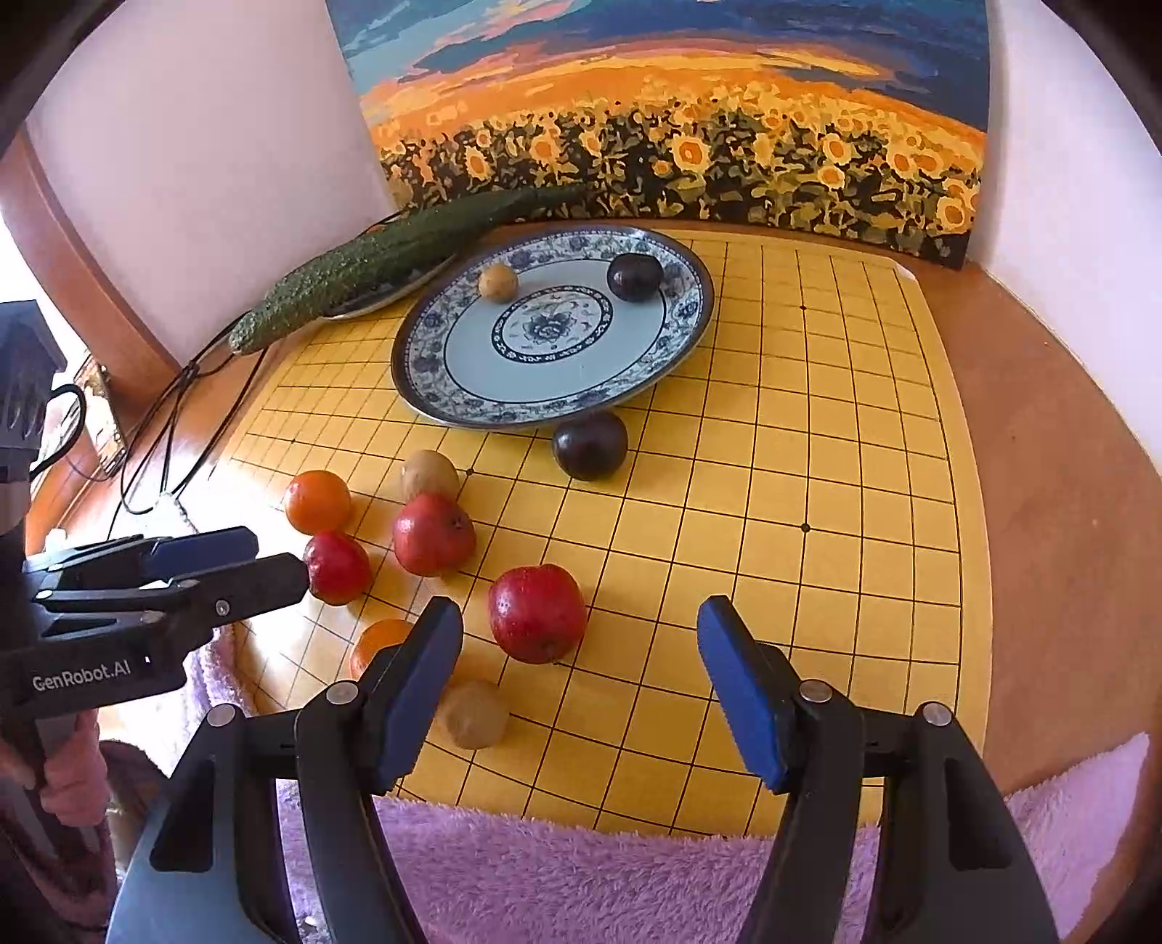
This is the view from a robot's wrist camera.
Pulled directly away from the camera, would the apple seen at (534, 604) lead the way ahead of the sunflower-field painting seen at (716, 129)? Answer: no
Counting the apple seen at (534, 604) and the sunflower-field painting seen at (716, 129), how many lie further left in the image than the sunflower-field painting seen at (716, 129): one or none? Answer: one
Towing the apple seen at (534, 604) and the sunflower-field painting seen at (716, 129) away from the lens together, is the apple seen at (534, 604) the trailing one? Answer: yes
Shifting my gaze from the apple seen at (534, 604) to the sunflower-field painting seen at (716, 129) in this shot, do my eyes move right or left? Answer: right
